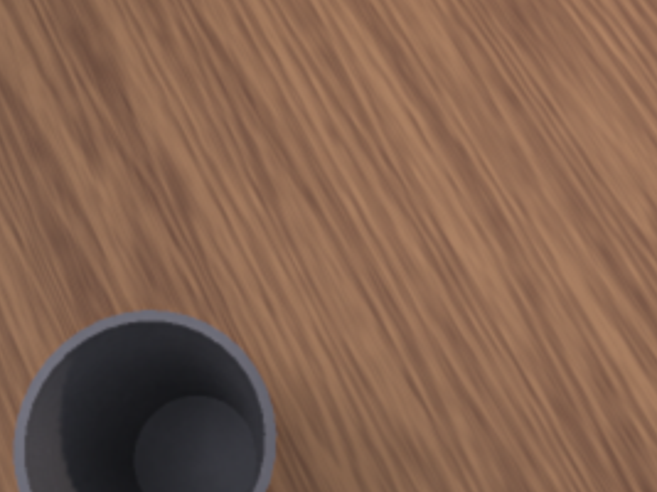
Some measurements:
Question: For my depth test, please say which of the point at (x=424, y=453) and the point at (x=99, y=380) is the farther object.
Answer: The point at (x=424, y=453) is further.

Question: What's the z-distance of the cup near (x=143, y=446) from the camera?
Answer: Roughly 11.8 inches from the viewpoint.

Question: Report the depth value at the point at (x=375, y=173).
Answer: It's about 13.2 inches away.

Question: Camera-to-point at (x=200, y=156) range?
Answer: About 13.3 inches from the camera.

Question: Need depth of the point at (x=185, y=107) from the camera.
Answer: 13.6 inches, roughly.

